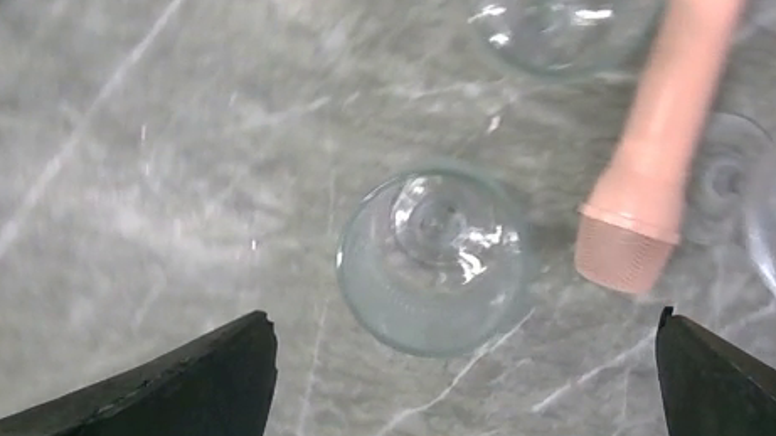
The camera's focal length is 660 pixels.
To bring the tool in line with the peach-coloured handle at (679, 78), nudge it right.
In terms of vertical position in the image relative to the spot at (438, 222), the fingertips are further down.
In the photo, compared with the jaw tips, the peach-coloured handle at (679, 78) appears higher.
